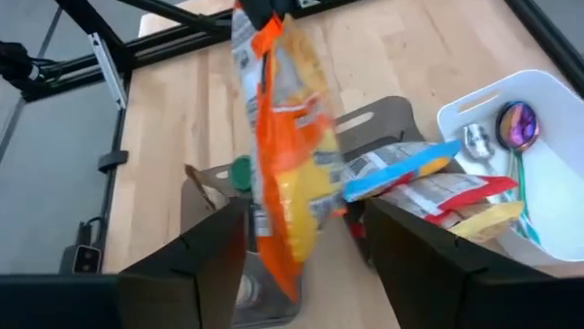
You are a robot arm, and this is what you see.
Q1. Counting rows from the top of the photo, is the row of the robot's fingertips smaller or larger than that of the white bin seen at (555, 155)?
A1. larger

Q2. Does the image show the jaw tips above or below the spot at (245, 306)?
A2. above

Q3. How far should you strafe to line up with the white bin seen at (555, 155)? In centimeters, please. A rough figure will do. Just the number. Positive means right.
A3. 34

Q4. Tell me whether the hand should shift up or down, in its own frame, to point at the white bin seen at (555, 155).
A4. down

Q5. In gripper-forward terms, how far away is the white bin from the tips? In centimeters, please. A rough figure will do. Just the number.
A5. 27

